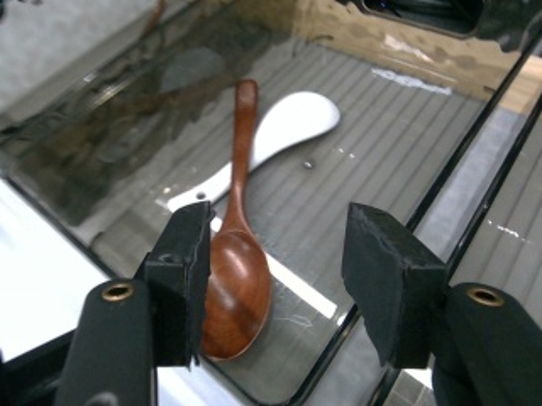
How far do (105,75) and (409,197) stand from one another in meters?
0.181

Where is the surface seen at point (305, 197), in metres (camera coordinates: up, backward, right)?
(0.004, -0.224, 0.020)

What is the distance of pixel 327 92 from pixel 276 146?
0.240 feet

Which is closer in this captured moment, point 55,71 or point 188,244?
point 188,244

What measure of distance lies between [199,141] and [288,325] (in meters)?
0.140

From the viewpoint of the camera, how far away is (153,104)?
223 millimetres

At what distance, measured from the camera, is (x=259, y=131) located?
0.783ft

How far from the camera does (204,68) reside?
245 mm

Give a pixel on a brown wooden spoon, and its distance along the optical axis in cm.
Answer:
(237,283), 17.4 cm

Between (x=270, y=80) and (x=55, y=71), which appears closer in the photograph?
(x=270, y=80)

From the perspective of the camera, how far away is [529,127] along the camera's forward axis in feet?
0.792

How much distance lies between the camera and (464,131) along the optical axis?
0.803 ft

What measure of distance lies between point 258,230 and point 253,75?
141 mm

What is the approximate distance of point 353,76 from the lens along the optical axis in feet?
0.930

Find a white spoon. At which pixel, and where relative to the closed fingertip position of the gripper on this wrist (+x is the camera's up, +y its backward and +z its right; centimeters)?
(292, 122), offset (5.9, -12.7, 1.3)

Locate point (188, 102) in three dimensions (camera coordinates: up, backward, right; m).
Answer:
(0.069, -0.248, -0.057)

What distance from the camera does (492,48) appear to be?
245mm

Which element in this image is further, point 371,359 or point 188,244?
point 371,359

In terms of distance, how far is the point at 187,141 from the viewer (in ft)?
0.837
